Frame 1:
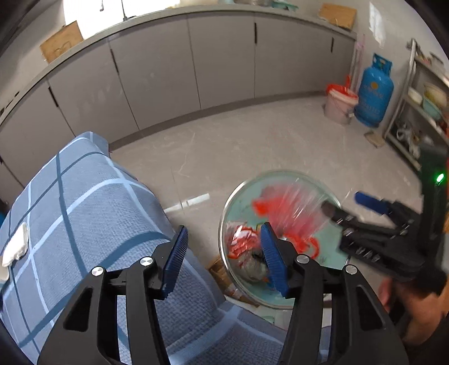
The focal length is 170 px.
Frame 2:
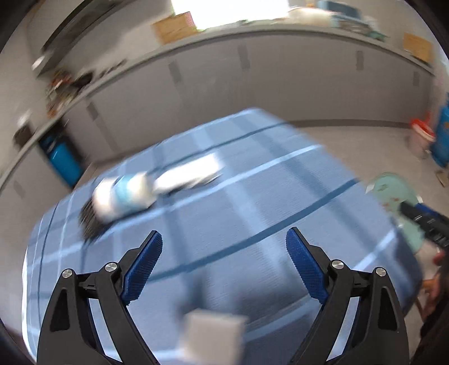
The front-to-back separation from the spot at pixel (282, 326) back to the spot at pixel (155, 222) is 13.0 cm.
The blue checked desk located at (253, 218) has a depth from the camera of 22.7 cm.
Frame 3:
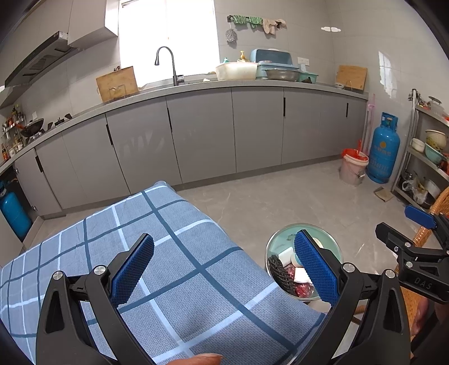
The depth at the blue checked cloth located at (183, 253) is 31.2 cm.
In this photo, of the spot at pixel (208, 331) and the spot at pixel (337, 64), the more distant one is the spot at pixel (337, 64).
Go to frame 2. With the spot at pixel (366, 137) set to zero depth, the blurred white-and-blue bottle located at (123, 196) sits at -72.6 cm.
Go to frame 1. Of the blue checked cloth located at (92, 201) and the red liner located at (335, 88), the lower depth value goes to the blue checked cloth.
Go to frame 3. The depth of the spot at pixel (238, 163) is 134.3 cm.
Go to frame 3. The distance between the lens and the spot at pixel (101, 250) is 30.7 cm.
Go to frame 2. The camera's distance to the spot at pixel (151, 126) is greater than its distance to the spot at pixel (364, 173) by 44.9 cm.
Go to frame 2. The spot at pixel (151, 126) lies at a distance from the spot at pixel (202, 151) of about 109.3 cm.
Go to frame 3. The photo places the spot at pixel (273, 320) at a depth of 18.4 cm.
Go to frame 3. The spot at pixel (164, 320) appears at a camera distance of 19.5 cm.
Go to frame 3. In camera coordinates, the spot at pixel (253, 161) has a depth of 136.9 cm.
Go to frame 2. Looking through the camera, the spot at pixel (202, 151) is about 35.4 cm away.
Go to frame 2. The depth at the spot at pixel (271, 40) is 72.9 cm.
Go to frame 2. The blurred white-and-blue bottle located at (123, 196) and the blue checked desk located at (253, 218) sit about 19.7 cm from each other.
